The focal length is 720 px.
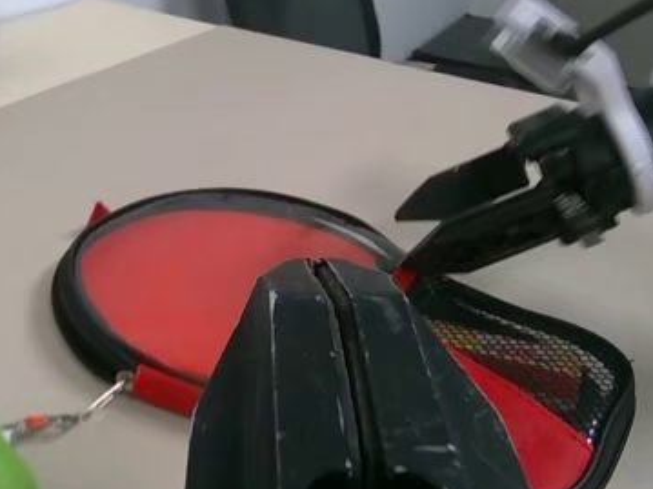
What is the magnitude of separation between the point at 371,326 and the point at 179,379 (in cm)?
23.8

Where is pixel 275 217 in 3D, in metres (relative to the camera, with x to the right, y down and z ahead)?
(-0.033, -0.017, 0.447)

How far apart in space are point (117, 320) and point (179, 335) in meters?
0.031

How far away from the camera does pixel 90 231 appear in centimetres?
39.3

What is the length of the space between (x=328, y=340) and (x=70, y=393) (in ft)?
0.843

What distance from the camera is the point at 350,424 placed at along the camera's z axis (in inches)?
2.54

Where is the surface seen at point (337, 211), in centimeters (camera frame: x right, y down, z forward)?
(0.5, -2.0, 45.0)

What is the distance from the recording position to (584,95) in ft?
1.103

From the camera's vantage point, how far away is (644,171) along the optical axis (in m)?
0.320

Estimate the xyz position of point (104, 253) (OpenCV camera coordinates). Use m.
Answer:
(-0.122, 0.006, 0.382)

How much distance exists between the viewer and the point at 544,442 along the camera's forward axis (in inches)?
11.62

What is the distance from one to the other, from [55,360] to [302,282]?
0.266 metres

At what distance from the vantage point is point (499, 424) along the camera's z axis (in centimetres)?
6.9

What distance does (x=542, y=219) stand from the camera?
346 mm

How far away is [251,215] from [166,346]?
142mm

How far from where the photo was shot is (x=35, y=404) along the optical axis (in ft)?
0.950

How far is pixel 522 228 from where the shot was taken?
35.1cm
